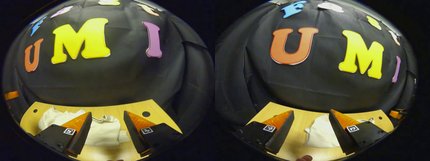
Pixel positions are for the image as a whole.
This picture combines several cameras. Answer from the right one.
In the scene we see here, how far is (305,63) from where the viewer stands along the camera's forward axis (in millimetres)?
357

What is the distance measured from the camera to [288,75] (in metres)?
0.371

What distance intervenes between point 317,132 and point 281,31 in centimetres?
71.1

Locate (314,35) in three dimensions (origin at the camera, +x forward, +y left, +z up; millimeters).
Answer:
(316, 35, 277)

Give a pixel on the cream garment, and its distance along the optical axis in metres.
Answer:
(319, 135), 0.284 metres

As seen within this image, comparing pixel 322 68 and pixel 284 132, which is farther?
pixel 322 68

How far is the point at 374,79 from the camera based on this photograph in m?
0.405

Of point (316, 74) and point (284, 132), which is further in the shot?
point (316, 74)

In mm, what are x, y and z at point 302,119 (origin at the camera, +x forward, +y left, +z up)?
(397, 122, -291)

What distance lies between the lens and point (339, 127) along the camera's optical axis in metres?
0.076

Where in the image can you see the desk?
(299, 136)

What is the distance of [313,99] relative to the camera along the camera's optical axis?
431mm

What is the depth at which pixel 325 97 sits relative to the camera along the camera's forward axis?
0.430 m

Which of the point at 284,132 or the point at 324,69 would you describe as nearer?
the point at 284,132

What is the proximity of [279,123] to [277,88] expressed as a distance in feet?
1.303

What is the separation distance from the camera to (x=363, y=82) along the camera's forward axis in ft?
1.348

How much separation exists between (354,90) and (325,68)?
9.83 inches

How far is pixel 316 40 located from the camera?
0.325 m

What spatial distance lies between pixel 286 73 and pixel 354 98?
474 mm
